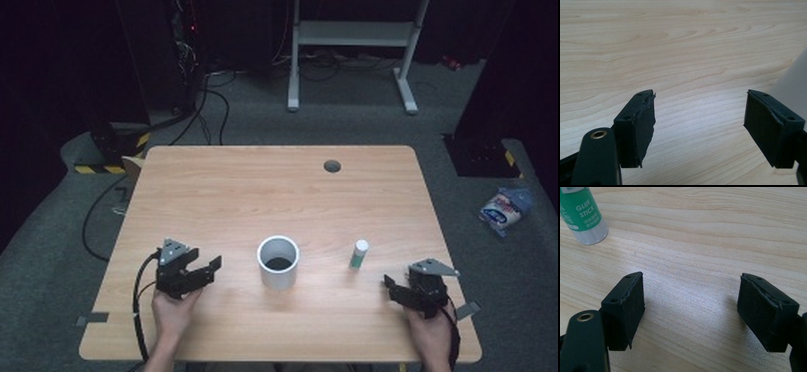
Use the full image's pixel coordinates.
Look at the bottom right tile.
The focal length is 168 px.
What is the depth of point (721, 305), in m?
0.107
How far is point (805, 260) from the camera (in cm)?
12.4
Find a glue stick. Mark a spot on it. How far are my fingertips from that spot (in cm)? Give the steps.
Where the fingertips would meet: pixel (691, 289), depth ~ 11.2 cm
Glue stick: pixel (578, 213), depth ~ 10.8 cm
Forward = object depth - fingertip depth = 10.8 - 11.2 = -0.4 cm
Right of the fingertips ~ -7.3 cm
Down from the fingertips ~ -4.9 cm
Straight-line distance = sqrt(forward**2 + right**2 + down**2) = sqrt((-0.4)**2 + (-7.3)**2 + (-4.9)**2) = 8.8 cm
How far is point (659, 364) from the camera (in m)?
0.090
